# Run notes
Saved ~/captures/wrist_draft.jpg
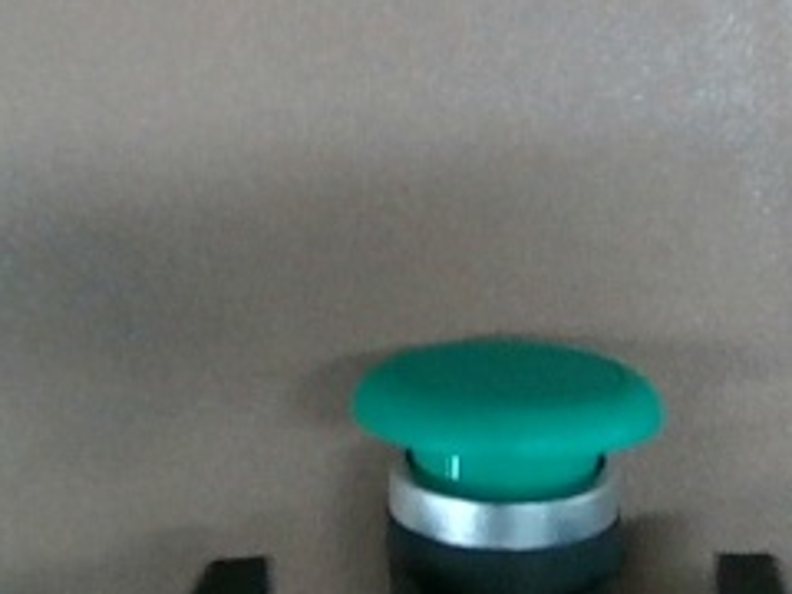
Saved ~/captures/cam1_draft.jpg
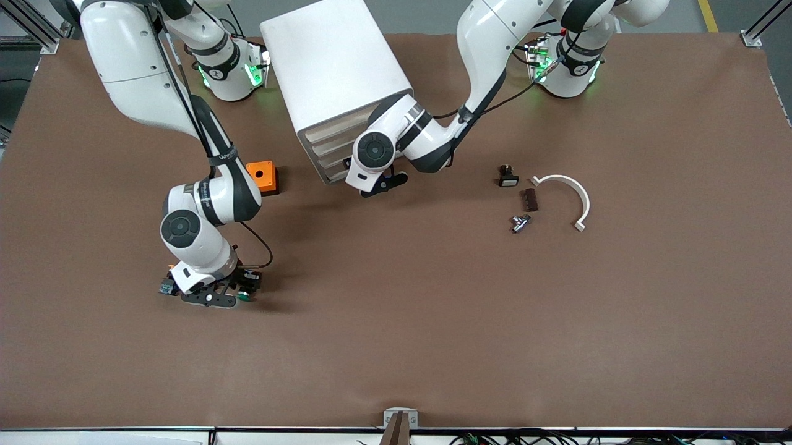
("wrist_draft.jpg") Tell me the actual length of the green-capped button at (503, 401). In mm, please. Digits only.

38

